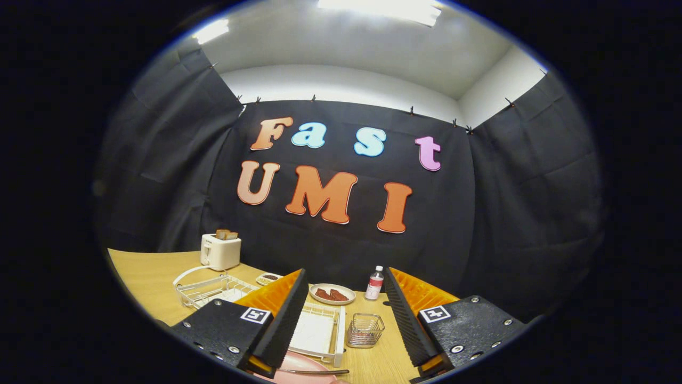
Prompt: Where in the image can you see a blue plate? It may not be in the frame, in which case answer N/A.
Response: N/A

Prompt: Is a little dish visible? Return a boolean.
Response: true

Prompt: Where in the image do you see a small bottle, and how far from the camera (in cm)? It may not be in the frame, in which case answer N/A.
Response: (375, 283), 60.7 cm

